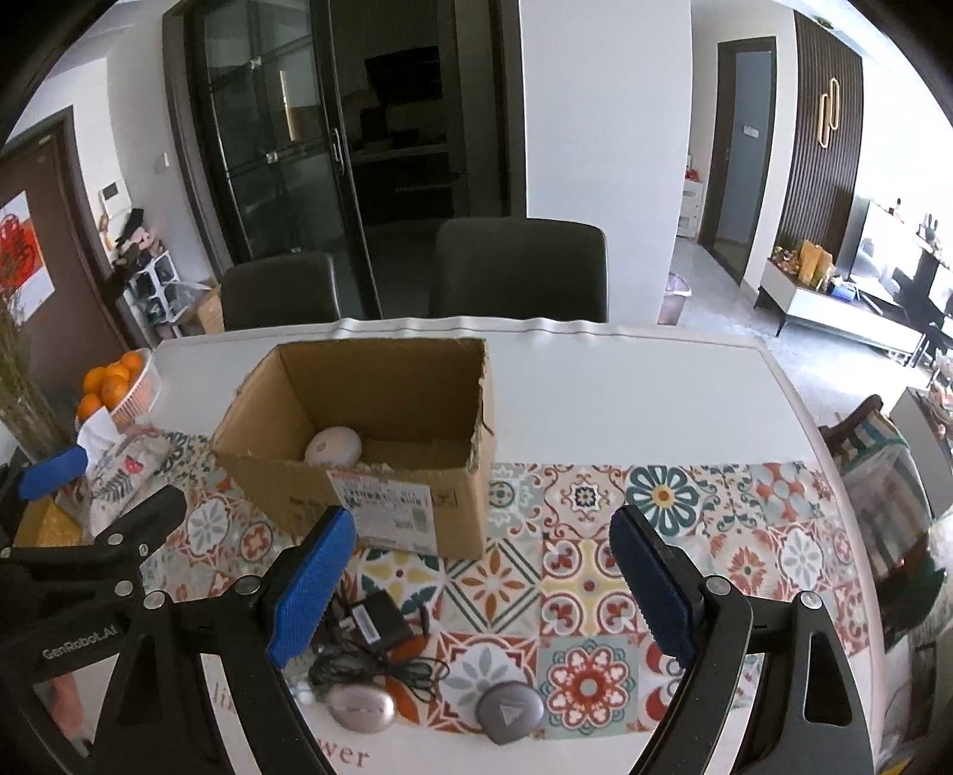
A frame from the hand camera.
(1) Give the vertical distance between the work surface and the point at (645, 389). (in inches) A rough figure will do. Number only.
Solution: 0
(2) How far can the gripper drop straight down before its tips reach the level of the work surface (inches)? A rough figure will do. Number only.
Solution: 9
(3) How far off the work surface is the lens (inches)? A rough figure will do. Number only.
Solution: 14
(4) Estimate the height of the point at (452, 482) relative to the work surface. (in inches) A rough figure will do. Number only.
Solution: 6
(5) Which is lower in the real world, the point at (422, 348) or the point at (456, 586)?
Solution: point at (456, 586)
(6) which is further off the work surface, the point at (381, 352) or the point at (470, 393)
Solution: point at (381, 352)
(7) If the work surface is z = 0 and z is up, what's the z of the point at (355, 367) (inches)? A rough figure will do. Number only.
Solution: 5
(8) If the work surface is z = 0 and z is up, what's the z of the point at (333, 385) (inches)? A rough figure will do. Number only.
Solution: 4
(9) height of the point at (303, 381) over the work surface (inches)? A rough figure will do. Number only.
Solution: 4
